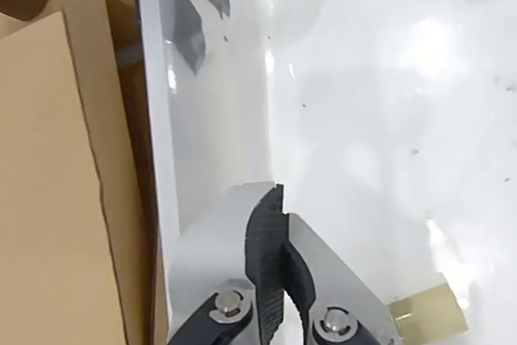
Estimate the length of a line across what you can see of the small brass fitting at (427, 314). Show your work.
Real span ≈ 2.6 cm
Edges: (419, 292), (438, 340)
Span in the image = sqrt((438 - 419)^2 + (340 - 292)^2) = 52 px
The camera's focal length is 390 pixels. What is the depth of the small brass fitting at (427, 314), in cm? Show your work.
Depth = focal length * real span / span in the image = 390 * 2.6 / 52 = 19.5 cm
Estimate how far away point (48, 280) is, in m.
0.233
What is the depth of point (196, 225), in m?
0.110
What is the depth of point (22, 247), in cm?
23.7
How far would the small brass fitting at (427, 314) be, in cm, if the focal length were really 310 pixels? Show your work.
Depth = focal length * real span / span in the image = 310 * 2.6 / 52 = 15.5 cm
